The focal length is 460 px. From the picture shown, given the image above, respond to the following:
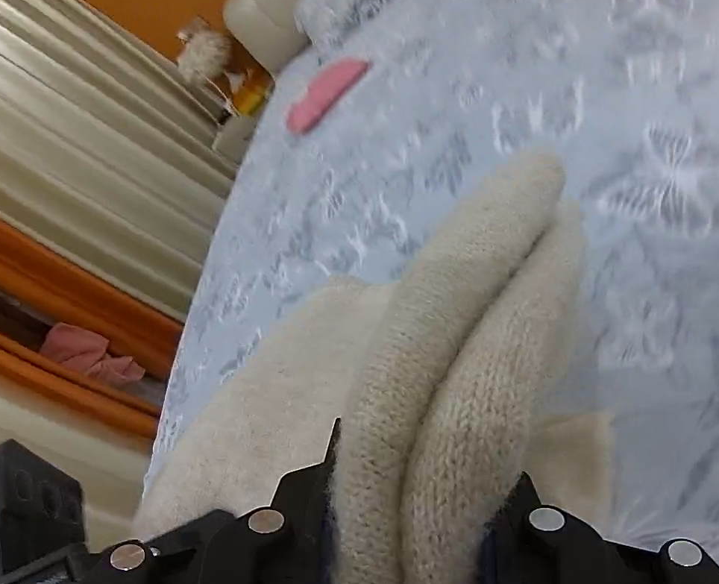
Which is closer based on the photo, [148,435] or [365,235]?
[365,235]

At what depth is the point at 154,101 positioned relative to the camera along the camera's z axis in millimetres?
1990

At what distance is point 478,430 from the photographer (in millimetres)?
82

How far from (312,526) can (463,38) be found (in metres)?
0.87

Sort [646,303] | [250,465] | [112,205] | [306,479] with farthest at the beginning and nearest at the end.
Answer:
[112,205] > [646,303] > [250,465] > [306,479]

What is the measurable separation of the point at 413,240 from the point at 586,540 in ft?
1.63

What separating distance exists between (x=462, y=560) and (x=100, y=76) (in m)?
2.35

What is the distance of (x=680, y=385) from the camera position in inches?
9.83

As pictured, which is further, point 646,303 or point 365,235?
point 365,235

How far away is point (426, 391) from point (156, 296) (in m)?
1.72

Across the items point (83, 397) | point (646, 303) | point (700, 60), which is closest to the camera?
point (646, 303)

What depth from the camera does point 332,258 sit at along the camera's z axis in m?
0.67

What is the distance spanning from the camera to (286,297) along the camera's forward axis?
71.2cm

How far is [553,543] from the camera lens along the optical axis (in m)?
0.06

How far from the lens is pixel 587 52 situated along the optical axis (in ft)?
1.60

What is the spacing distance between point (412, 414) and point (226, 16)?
2.14 meters

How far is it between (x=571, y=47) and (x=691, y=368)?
1.557 ft

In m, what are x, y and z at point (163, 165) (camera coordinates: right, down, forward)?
(-0.871, -0.564, 1.867)

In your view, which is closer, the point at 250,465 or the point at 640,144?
the point at 250,465

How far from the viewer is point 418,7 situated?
1.05 metres

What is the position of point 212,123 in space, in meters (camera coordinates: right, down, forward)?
(-0.786, -0.892, 2.255)

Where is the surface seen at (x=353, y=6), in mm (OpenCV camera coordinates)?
(-39, -928, 1298)

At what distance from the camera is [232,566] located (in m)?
0.06
